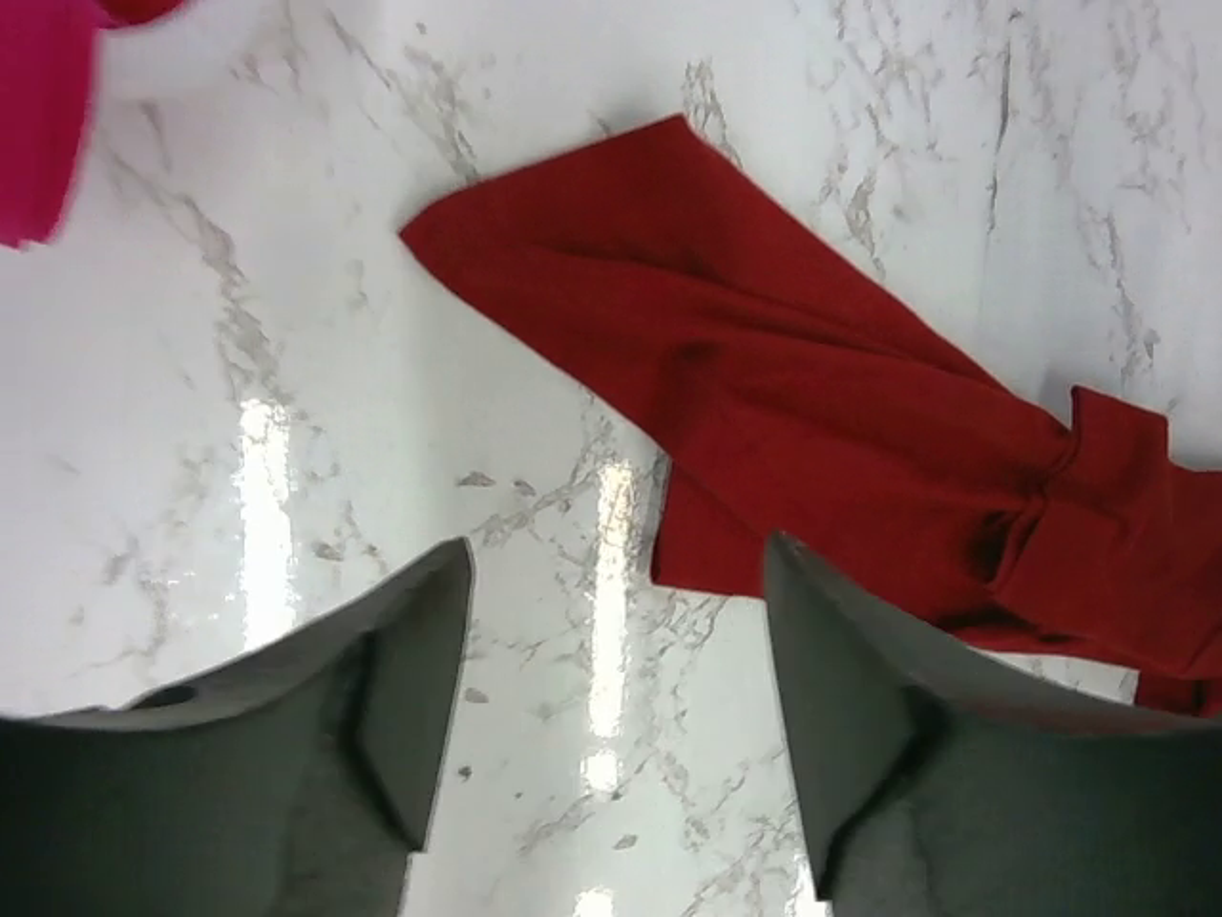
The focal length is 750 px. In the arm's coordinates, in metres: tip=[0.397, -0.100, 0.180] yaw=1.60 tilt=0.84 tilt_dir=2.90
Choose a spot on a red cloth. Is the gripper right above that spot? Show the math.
Red cloth: pixel (808, 409)
Spot straight below the gripper: (504, 479)
Gap right in the image ≈ 0.124 m
Gap up in the image ≈ 0.028 m
Image right, in the arm's axes = (cos(yaw), sin(yaw)) = (cos(1.60), sin(1.60)) = (-0.029, 1.000)
Image up, in the arm's axes = (-sin(yaw), cos(yaw)) = (-1.000, -0.029)
Move = gap right × image right + gap up × image up = 0.124 × (-0.029, 1.000) + 0.028 × (-1.000, -0.029) = (-0.032, 0.123) m
Target = tip + move = (0.397, -0.100) + (-0.032, 0.123) = (0.365, 0.023) m
Length of the move = √((-0.032)² + 0.123²) = 0.127 m
Lined up (within 0.02 m)? 0.127 ≥ 0.02, so no
